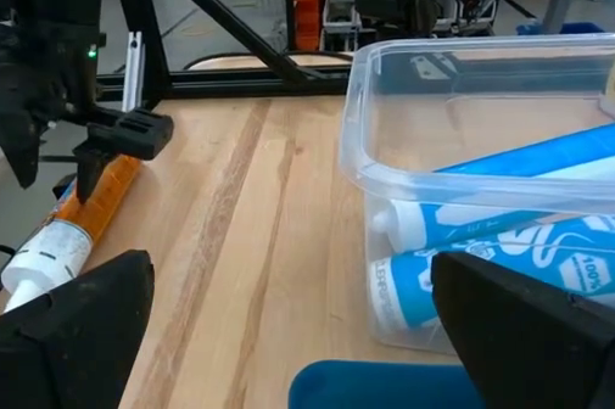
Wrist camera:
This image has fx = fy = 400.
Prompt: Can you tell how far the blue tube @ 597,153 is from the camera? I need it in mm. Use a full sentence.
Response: The photo places the blue tube @ 597,153 at a depth of 239 mm.

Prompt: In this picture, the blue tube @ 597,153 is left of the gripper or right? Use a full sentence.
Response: In this image, the blue tube @ 597,153 sits on the gripper's right.

